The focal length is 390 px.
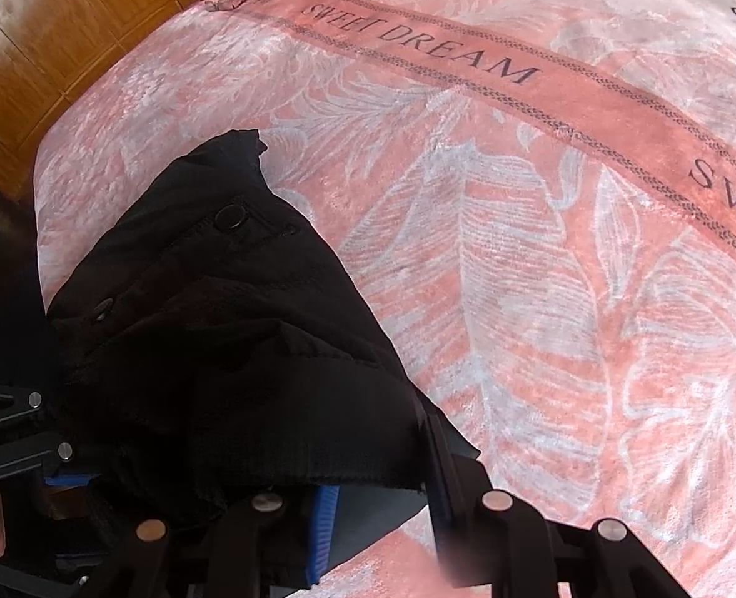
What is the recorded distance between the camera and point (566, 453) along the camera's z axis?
187mm

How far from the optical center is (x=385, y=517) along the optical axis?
0.159 metres

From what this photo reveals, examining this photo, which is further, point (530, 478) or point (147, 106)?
point (147, 106)

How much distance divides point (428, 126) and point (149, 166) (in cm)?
35.4

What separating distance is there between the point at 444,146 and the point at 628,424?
24.9 cm

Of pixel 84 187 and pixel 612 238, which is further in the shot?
pixel 84 187

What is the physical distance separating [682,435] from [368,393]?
21.4cm

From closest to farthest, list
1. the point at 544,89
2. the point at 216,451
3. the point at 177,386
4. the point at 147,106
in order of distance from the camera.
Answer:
1. the point at 216,451
2. the point at 177,386
3. the point at 544,89
4. the point at 147,106

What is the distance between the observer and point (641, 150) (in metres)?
0.255

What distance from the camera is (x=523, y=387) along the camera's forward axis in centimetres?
20.9

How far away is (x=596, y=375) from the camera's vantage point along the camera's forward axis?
0.200 m

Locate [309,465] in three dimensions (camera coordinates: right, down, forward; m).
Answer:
(-0.015, 0.041, 0.088)

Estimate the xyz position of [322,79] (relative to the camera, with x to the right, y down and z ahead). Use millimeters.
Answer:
(-54, -256, 391)

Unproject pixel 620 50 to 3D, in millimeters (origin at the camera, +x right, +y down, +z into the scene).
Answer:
(295, -310, 314)

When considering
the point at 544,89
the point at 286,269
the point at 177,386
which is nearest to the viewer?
the point at 177,386

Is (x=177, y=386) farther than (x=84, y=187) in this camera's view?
No

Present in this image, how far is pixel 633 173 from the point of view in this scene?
24.7 cm

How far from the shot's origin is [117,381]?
0.124m

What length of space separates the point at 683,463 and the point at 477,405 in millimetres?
146

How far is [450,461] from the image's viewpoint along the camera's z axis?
89 mm

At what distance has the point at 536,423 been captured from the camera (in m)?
0.199

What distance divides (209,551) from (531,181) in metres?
0.292

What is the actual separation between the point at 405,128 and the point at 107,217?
382 millimetres
